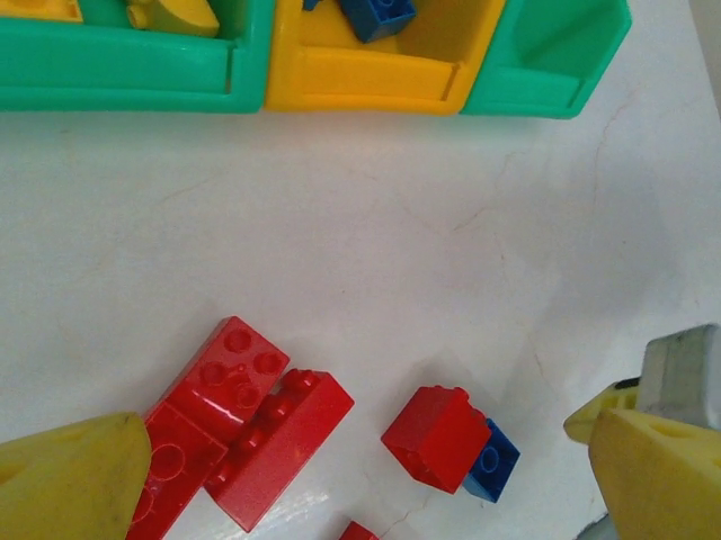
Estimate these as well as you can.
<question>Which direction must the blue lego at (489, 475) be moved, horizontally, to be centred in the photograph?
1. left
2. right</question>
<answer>1</answer>
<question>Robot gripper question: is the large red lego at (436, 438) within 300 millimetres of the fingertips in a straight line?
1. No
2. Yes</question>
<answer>2</answer>
